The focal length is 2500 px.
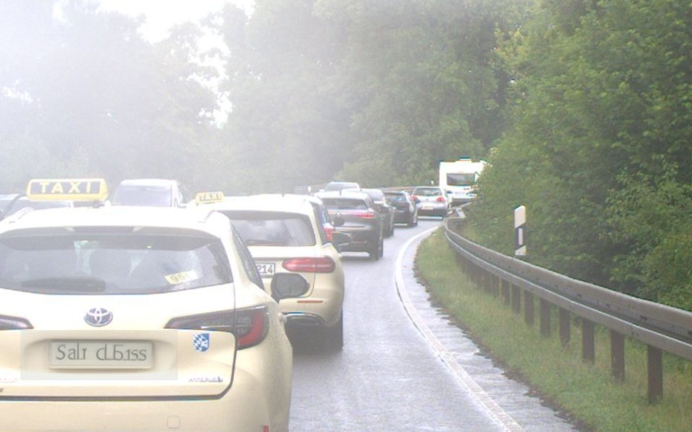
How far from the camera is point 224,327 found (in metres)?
11.2

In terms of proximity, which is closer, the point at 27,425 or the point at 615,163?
the point at 27,425

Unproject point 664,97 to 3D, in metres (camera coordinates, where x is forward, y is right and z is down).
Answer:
(28.75, 3.64, -1.34)

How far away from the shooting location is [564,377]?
18.9 meters

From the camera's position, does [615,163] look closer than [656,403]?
No

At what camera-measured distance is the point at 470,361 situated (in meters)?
22.5

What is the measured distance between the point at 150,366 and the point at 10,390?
2.08 ft

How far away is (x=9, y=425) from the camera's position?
11.0 metres

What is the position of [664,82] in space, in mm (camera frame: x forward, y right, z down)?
(30423, 3852, -1603)

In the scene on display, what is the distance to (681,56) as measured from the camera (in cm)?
2873

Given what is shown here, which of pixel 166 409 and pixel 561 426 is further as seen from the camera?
pixel 561 426

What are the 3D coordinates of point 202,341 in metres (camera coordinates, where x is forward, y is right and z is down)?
(11.11, -0.64, 0.55)

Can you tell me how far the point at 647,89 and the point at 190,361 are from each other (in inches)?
715

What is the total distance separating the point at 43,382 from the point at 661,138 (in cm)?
1860

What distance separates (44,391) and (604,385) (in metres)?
7.55

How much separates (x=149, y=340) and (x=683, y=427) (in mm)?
5138

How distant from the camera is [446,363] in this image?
2219 centimetres

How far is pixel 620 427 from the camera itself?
1567 centimetres

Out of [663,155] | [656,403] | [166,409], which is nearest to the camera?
[166,409]

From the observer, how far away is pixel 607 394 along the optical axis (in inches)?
685

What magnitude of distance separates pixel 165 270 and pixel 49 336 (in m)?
2.08

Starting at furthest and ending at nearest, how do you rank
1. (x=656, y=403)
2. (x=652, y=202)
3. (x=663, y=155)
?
(x=663, y=155) → (x=652, y=202) → (x=656, y=403)

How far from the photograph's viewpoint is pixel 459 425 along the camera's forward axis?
645 inches
